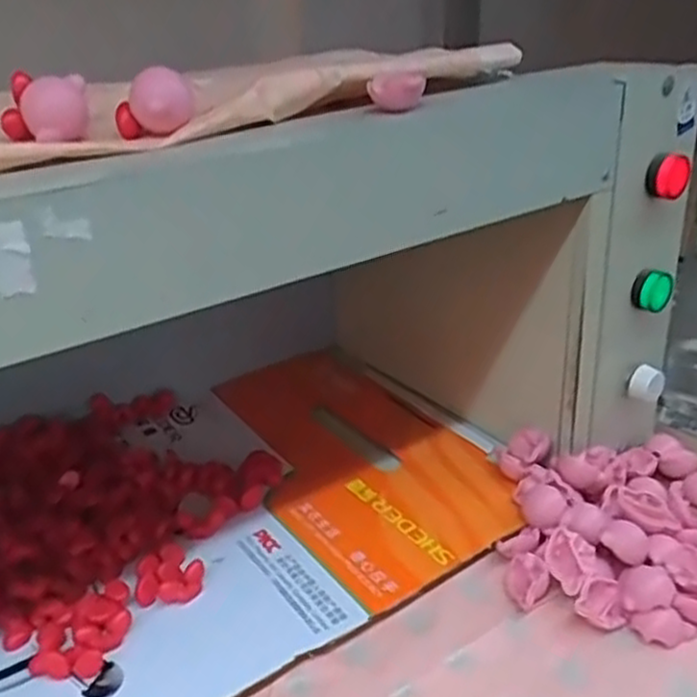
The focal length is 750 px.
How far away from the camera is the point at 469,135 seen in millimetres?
443

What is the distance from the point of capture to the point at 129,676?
1.301 ft

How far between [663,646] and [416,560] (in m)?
0.14

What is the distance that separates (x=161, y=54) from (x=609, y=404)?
77.7 cm

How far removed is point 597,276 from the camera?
0.47 m

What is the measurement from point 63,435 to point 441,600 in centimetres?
31.2

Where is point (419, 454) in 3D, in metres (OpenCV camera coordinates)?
(0.053, 0.079, 0.563)

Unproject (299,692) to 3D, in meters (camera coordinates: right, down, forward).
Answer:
(-0.026, 0.182, 0.396)

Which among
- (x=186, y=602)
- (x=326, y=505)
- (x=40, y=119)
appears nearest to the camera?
(x=40, y=119)

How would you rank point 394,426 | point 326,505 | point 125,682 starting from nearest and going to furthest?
point 125,682, point 326,505, point 394,426

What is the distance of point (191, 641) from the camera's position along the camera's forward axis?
1.370 feet

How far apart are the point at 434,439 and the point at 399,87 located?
29.7 centimetres

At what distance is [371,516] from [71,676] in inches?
8.01

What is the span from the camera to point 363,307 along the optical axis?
60.5 centimetres

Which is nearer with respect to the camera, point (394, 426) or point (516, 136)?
point (516, 136)

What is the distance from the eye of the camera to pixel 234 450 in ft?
1.96

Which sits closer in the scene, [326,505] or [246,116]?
[246,116]

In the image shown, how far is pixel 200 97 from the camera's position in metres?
0.38

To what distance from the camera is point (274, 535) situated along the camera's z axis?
49.3cm

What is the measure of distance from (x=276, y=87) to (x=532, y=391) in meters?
0.31

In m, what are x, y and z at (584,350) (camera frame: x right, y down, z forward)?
(0.157, 0.001, 0.498)

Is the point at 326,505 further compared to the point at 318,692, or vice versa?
the point at 326,505

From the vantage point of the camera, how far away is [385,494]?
523 mm
